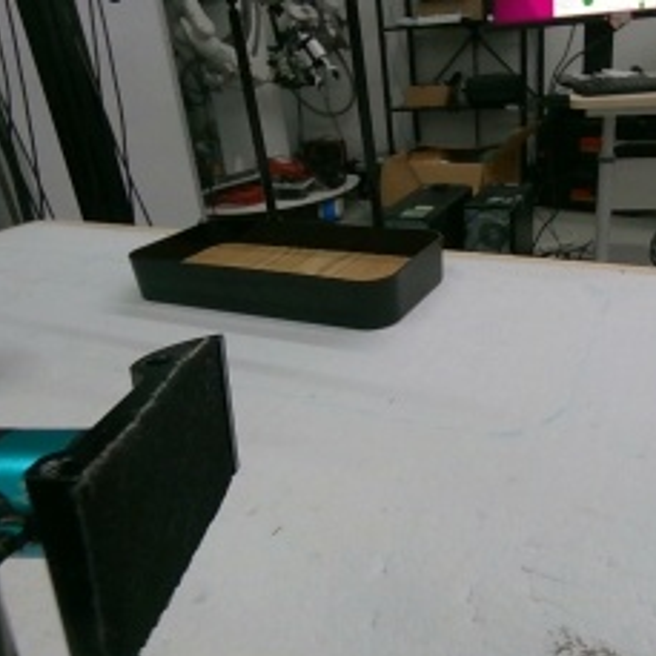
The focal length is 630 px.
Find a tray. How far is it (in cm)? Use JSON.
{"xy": [302, 279], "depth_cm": 35.7}
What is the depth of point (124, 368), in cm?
33.3
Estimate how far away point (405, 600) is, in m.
0.184
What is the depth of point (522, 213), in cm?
184.9
